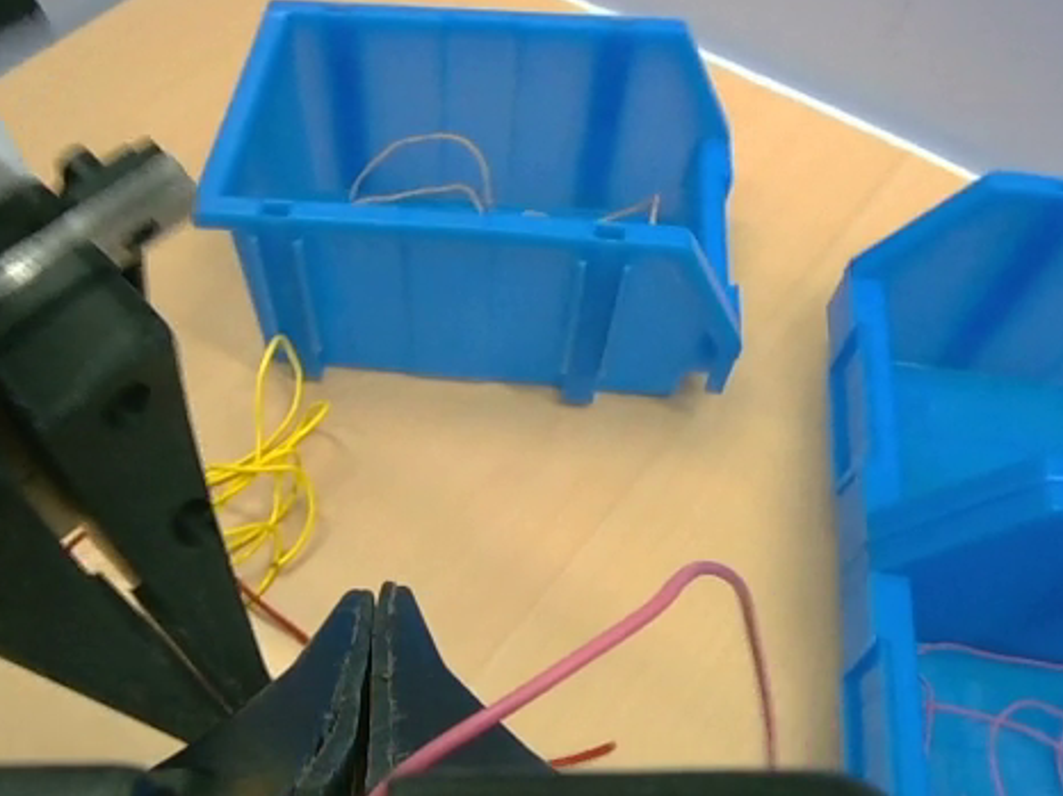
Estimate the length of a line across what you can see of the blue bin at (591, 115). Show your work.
Physical size: about 17.3 cm
Opposite edges: (463, 376), (481, 12)
Apparent size = sqrt((481 - 463)^2 + (376 - 12)^2) = 364 px
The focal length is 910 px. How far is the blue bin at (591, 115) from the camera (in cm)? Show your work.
Distance from the camera = focal length * physical size / apparent size = 910 * 17.3 / 364 = 43.2 cm
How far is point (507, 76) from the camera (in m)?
0.45
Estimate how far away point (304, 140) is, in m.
0.47
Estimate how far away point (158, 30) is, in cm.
62.0
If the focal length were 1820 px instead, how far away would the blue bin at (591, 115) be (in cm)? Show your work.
Distance from the camera = focal length * physical size / apparent size = 1820 * 17.3 / 364 = 86.5 cm
